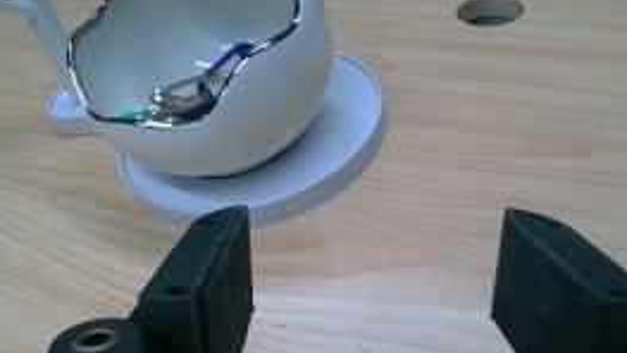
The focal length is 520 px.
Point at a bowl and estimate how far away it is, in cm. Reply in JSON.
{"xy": [201, 46], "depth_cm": 32.5}
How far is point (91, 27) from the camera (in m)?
0.282
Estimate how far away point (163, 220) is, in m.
0.295
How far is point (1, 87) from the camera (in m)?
0.446
